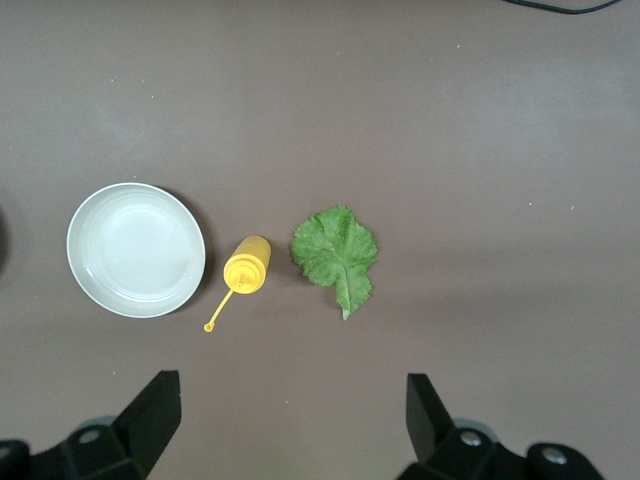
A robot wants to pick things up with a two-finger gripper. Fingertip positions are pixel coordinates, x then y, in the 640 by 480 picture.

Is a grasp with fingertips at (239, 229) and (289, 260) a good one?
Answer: No

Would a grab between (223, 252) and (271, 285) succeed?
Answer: Yes

